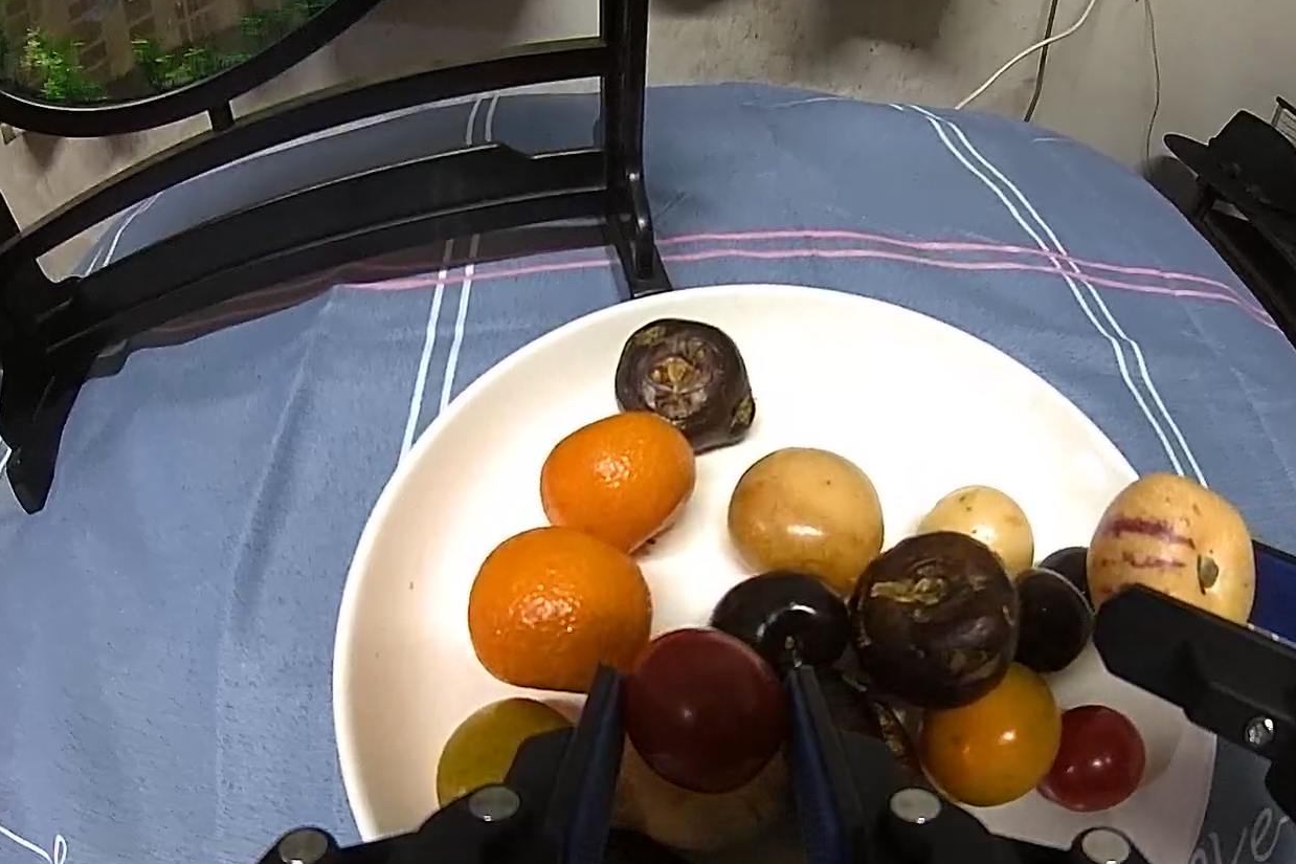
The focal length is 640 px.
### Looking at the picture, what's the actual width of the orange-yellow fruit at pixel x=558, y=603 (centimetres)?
4.4 centimetres

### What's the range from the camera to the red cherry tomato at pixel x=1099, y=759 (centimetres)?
13.8 centimetres

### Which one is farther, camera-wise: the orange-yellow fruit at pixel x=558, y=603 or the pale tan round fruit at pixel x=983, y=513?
the pale tan round fruit

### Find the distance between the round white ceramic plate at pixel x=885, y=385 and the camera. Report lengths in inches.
8.8 inches

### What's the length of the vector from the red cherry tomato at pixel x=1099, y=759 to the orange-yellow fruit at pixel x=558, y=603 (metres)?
0.145 metres

